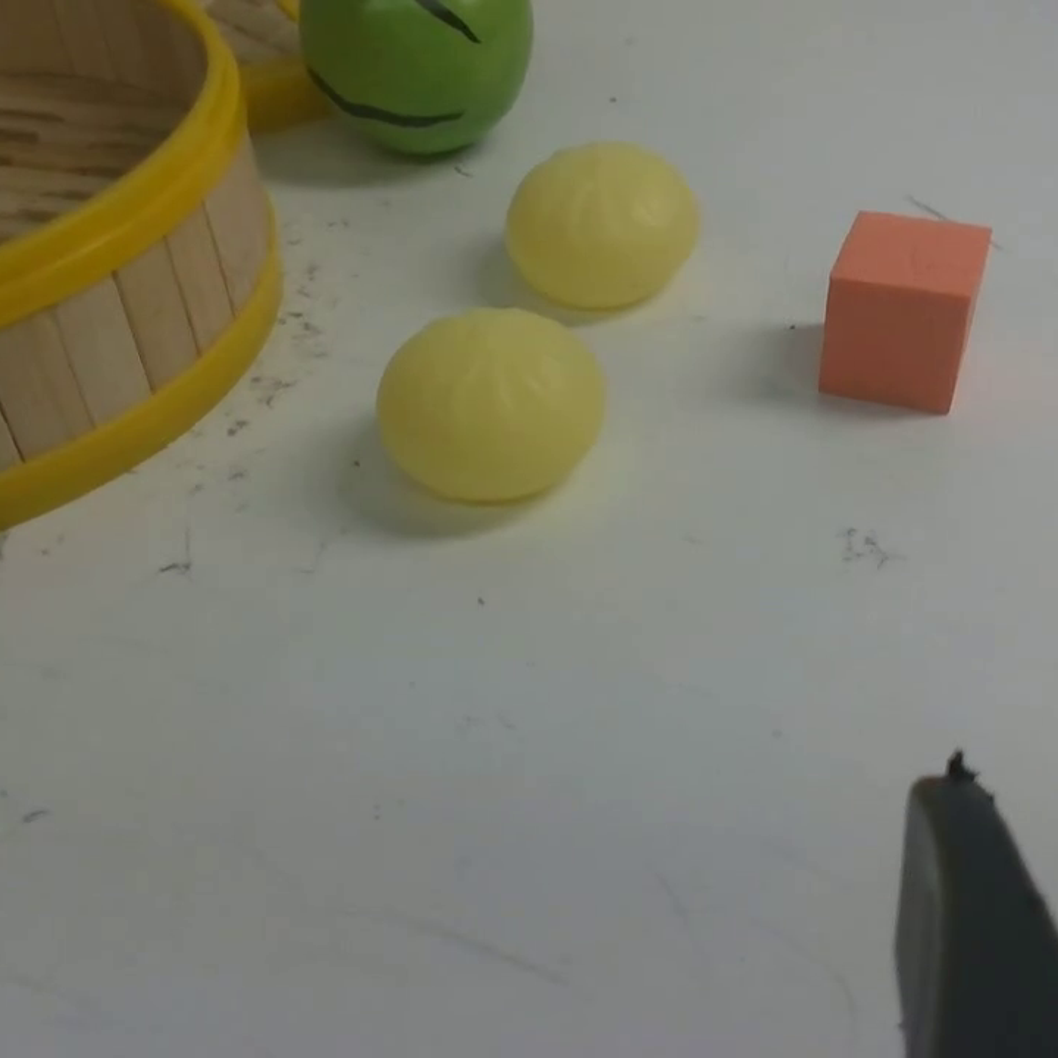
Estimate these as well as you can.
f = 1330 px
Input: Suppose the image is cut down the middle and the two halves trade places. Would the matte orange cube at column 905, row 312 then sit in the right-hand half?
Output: No
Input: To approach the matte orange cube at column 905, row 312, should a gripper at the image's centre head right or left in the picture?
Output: Right
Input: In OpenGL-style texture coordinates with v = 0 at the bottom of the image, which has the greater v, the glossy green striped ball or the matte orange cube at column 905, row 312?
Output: The glossy green striped ball
